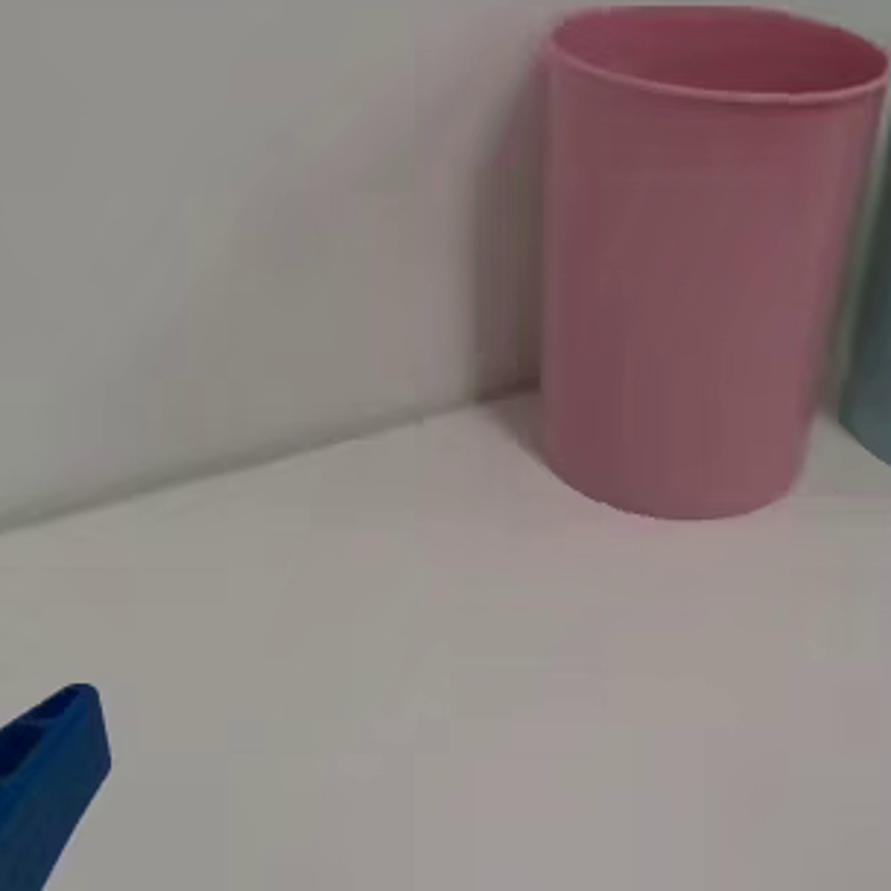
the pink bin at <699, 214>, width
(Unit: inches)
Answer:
It measures about 5.5 inches.
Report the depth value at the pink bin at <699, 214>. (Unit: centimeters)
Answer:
About 49.9 centimeters from the camera.
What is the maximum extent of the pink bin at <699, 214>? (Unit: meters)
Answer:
Somewhere around 0.265 meters.
